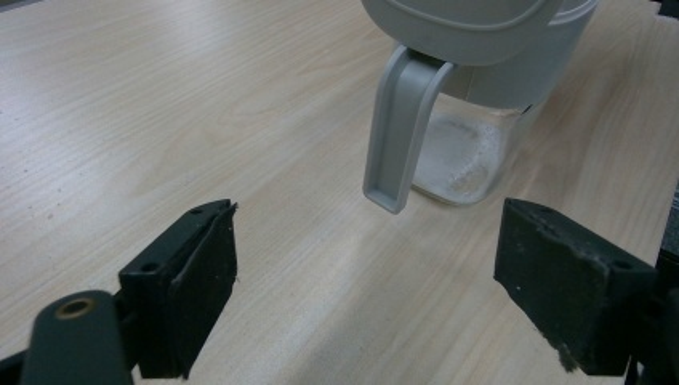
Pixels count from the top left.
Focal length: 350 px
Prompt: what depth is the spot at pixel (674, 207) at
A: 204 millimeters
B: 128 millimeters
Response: A

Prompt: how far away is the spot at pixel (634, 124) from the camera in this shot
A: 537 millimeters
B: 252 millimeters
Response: B

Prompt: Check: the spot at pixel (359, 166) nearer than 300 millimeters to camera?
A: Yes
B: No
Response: A

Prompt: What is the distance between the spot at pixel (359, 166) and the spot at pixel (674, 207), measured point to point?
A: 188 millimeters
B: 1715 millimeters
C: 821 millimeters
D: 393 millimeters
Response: A

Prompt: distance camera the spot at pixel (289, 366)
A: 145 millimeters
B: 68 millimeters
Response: A

